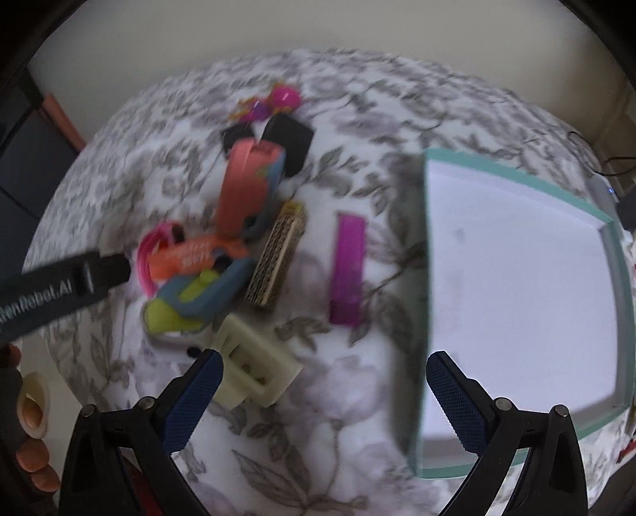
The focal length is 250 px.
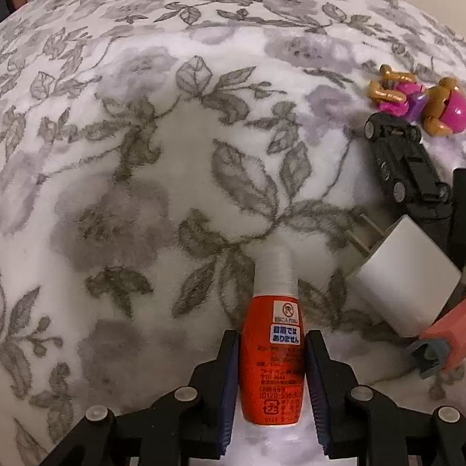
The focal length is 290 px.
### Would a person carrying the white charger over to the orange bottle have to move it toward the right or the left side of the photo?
left

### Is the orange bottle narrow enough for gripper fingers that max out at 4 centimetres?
yes

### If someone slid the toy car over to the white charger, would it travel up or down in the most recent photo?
down

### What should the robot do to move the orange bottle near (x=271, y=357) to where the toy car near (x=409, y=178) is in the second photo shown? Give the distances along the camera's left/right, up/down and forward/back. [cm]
right by 7.1 centimetres, up by 7.9 centimetres and forward by 2.9 centimetres

